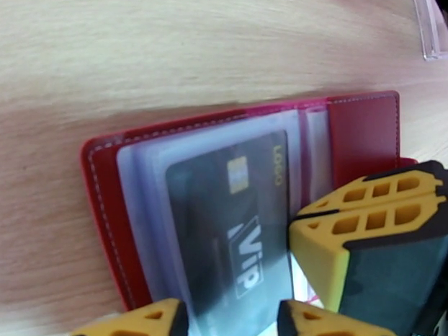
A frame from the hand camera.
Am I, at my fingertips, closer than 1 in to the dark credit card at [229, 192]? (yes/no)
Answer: no
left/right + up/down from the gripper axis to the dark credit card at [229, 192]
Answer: 0.1 in to the left / 1.2 in up
